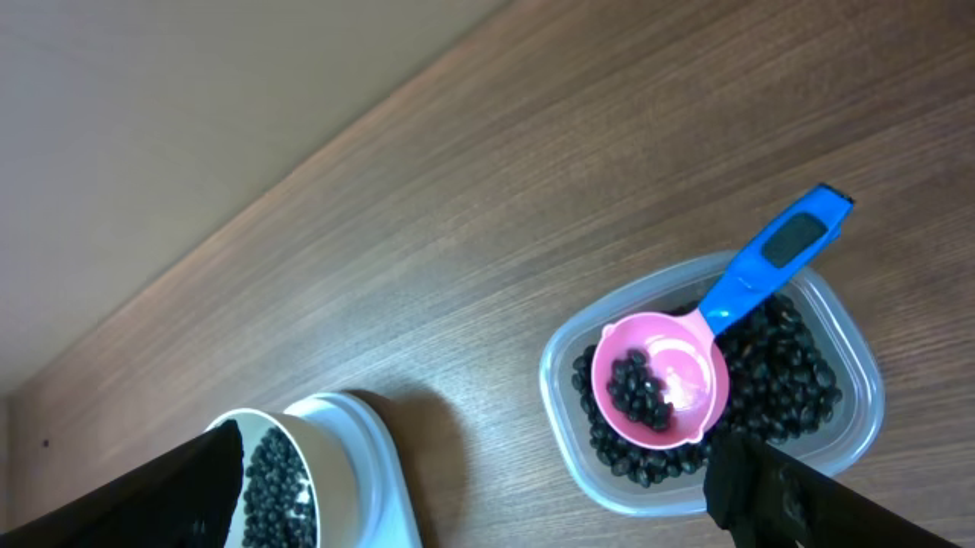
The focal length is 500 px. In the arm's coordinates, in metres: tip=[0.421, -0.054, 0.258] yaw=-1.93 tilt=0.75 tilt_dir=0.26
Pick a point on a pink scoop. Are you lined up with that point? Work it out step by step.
Pink scoop: at (686, 363)
Spot straight below the gripper: (665, 385)
Gap right in the image ≈ 0.013 m
Gap up in the image ≈ 0.013 m
Image right, in the arm's axes = (cos(yaw), sin(yaw)) = (cos(-1.93), sin(-1.93)) = (-0.352, -0.936)
Image up, in the arm's axes = (-sin(yaw), cos(yaw)) = (0.936, -0.352)
Move = gap right × image right + gap up × image up = 0.013 × (-0.352, -0.936) + 0.013 × (0.936, -0.352) = (0.008, -0.017) m
Target = tip + move = (0.421, -0.054) + (0.008, -0.017) = (0.429, -0.071) m
Distance to move = √(0.008² + (-0.017)²) = 0.019 m
Lined up (within 0.02 m)? 0.019 < 0.02, so yes
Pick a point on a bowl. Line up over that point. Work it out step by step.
Bowl: at (675, 286)
Spot straight below the gripper: (665, 385)
Gap right in the image ≈ 0.011 m
Gap up in the image ≈ 0.055 m
Image right, in the arm's axes = (cos(yaw), sin(yaw)) = (cos(-1.93), sin(-1.93)) = (-0.352, -0.936)
Image up, in the arm's axes = (-sin(yaw), cos(yaw)) = (0.936, -0.352)
Move = gap right × image right + gap up × image up = 0.011 × (-0.352, -0.936) + 0.055 × (0.936, -0.352) = (0.048, -0.030) m
Target = tip + move = (0.421, -0.054) + (0.048, -0.030) = (0.469, -0.084) m
Distance to move = √(0.048² + (-0.030)²) = 0.057 m
Lined up to begin with (within 0.02 m)? 0.057 ≥ 0.02, so no
